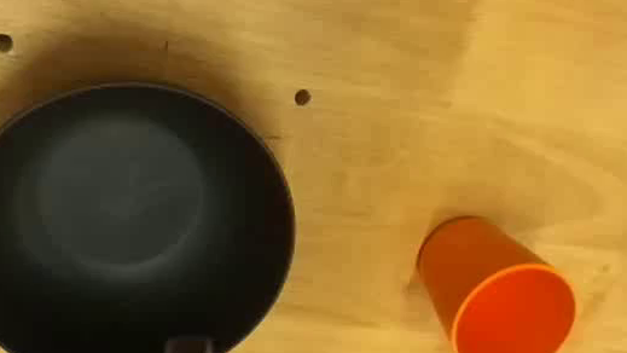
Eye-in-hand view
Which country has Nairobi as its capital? Kenya
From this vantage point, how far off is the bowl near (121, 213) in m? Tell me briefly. Roughly 0.506 m from the viewpoint.
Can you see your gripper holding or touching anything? No, I can't see my gripper holding or touching anything in this view.
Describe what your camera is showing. A large black bowl-like pan is on the left and an orange cup is at the lower right, both on a light wooden surface with small dark holes.
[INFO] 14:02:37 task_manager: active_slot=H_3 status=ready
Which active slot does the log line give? The active slot is H_3.
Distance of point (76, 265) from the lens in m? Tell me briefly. Maybe 0.509 m.
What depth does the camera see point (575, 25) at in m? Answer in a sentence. Its depth is about 0.532 m.
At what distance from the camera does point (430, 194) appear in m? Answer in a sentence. I'd say 0.553 m.
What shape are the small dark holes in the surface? The small dark holes are round.
